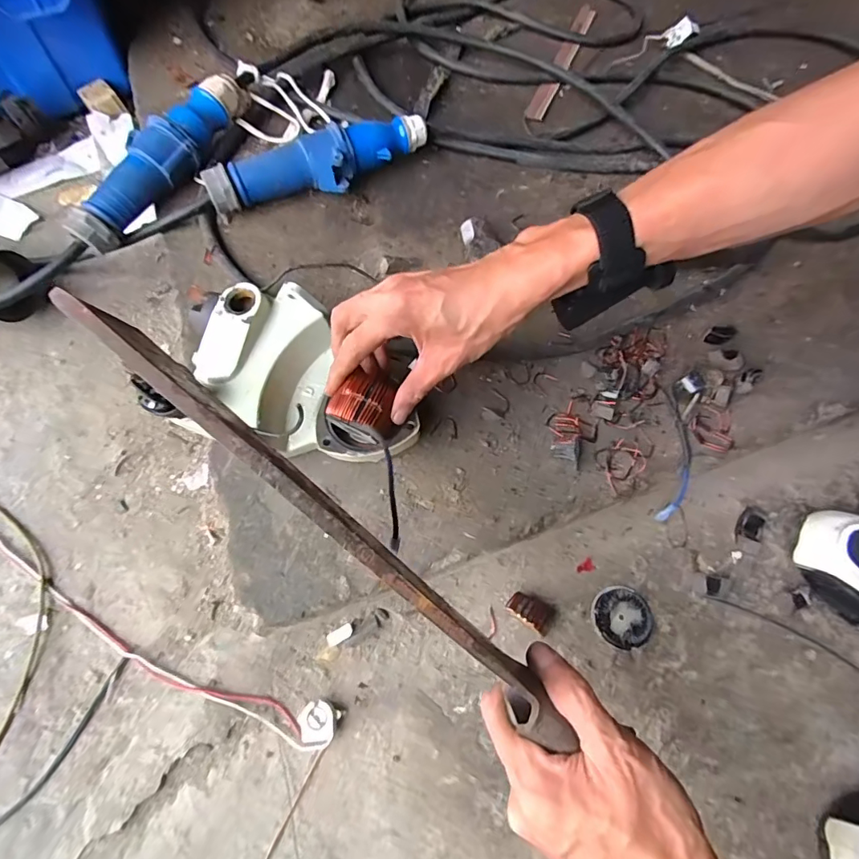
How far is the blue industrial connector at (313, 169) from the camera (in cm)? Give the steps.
Edge pixels: (212, 204), (425, 127)
True size ~ 24.4 cm
Size in the image = sqrt((425 - 212)**2 + (204 - 127)**2) = 226 px
Focal length ~ 470 px
Distance = focal length * true size / size in the image = 470 * 24.4 / 226 = 50.7 cm
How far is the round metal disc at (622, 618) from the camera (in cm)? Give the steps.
Edge pixels: (622, 586), (622, 650)
True size ~ 5.6 cm
Size in the image = 650 - 586 = 64 px
Distance = focal length * true size / size in the image = 470 * 5.6 / 64 = 41.1 cm
